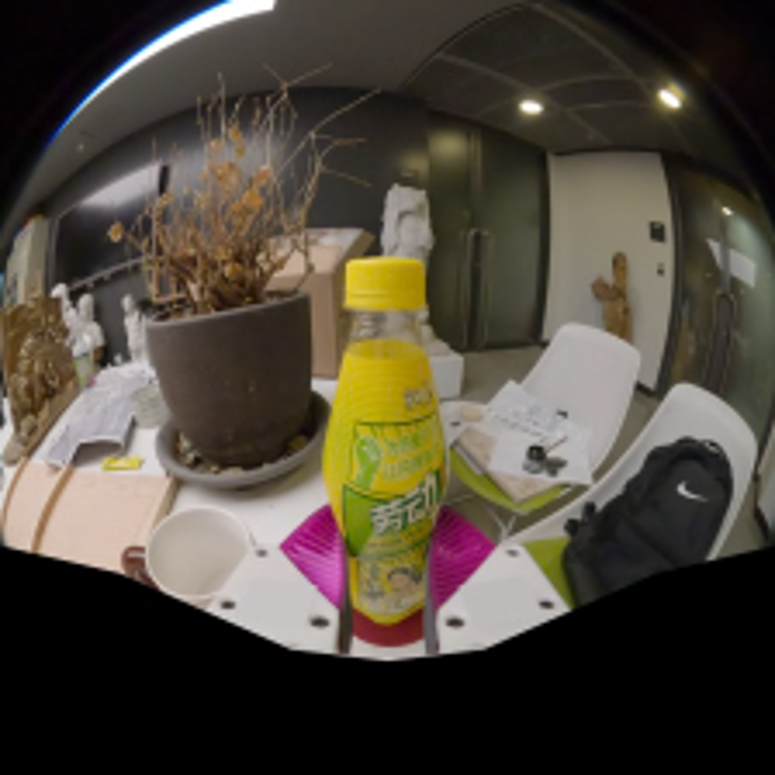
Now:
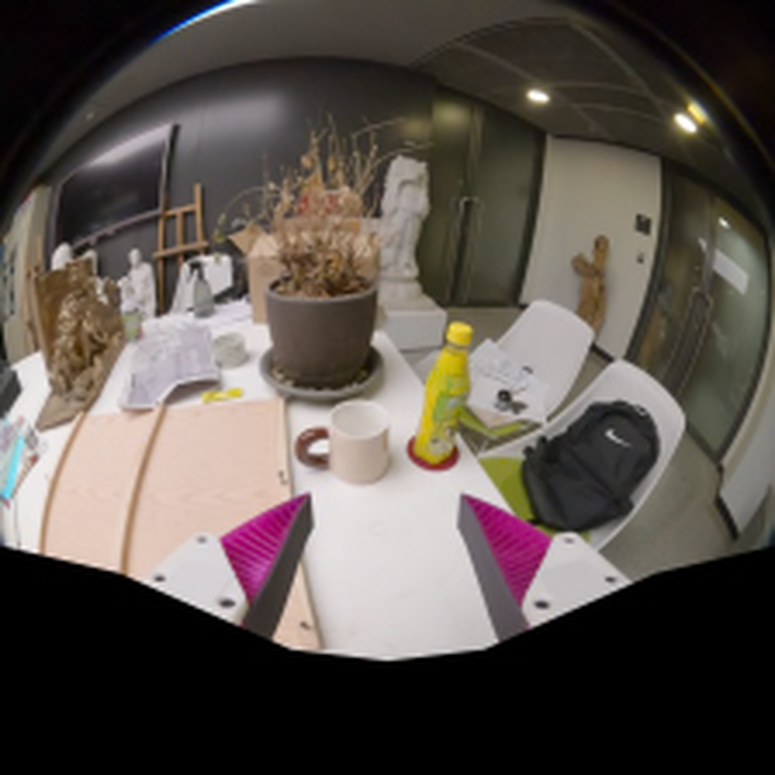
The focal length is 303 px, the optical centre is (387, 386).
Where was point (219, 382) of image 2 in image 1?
[124, 446]
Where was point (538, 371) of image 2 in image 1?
[575, 414]
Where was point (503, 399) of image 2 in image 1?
[535, 458]
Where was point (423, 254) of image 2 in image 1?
[434, 295]
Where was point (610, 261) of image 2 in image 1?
[631, 279]
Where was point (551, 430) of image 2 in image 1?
[601, 493]
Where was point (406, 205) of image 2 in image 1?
[407, 239]
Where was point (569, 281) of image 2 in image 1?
[591, 310]
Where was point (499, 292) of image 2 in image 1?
[520, 331]
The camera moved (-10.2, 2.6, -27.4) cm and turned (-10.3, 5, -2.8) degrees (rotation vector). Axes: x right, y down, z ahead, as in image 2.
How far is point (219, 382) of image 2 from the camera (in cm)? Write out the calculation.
Same point in image 1: (124, 446)
Lens distortion: too large to triangulate
Estimated depth ≈ 60.4 cm
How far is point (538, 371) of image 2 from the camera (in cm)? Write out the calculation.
Same point in image 1: (575, 414)
Lens distortion: too large to triangulate
Estimated depth ≈ 123.2 cm
